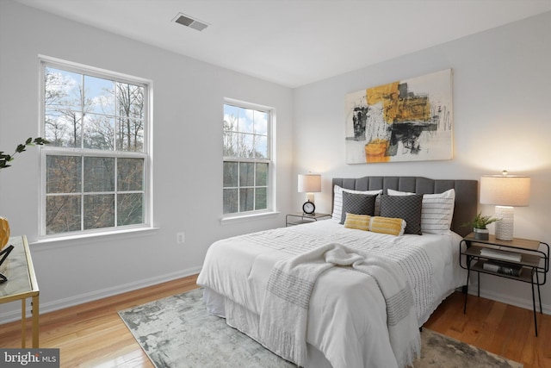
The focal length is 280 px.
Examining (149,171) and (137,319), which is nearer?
(137,319)

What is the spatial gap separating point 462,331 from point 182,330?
7.29 feet

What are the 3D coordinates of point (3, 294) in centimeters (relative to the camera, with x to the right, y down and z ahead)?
(-96, 39, 99)

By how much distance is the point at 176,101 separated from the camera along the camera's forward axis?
11.1 ft

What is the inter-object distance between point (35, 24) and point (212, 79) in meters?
1.78

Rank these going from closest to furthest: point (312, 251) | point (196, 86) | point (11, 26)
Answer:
point (312, 251), point (11, 26), point (196, 86)

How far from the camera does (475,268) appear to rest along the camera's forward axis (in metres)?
2.57

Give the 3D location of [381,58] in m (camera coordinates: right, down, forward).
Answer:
(1.34, -1.58, 3.53)

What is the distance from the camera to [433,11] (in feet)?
8.30

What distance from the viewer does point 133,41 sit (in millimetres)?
3049

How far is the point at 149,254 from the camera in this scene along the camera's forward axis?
10.5ft

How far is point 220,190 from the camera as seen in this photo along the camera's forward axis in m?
3.87

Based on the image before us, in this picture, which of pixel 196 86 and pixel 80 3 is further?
pixel 196 86

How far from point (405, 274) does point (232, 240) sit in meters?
1.40

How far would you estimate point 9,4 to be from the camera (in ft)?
7.75

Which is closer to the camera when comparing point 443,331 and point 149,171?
point 443,331

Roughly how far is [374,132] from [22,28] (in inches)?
148

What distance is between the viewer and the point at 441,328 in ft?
7.48

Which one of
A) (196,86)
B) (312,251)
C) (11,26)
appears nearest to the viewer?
(312,251)

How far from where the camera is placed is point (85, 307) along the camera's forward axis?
2664 millimetres

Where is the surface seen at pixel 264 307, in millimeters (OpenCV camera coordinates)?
(-71, 813, 1858)

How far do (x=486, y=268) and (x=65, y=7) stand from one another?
438 cm

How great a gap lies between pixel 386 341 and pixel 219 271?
1.33 m
